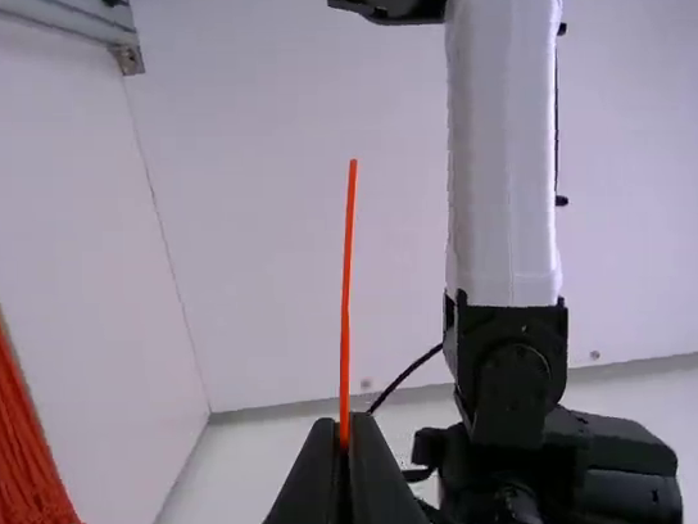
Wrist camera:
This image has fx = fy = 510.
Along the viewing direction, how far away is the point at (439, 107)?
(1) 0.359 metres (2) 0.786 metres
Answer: (2) 0.786 metres
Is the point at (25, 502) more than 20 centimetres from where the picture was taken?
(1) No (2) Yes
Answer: (2) Yes
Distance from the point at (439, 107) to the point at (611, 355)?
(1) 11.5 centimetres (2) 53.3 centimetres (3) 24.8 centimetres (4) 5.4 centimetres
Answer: (2) 53.3 centimetres
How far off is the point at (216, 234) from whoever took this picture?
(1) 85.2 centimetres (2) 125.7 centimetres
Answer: (1) 85.2 centimetres
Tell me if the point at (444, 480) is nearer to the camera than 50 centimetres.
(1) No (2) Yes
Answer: (2) Yes
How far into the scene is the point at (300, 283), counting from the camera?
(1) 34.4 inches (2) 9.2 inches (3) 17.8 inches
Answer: (1) 34.4 inches
